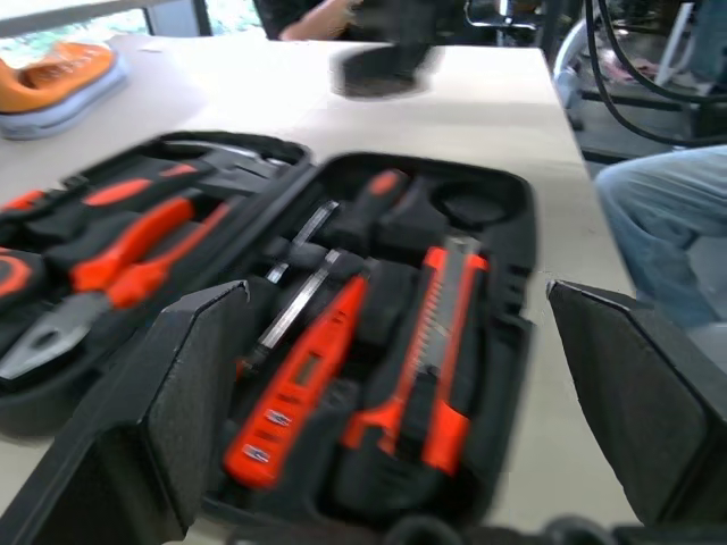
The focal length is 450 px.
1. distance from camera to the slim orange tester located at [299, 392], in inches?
About 6.4 in.
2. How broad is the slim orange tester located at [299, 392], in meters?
roughly 0.019 m
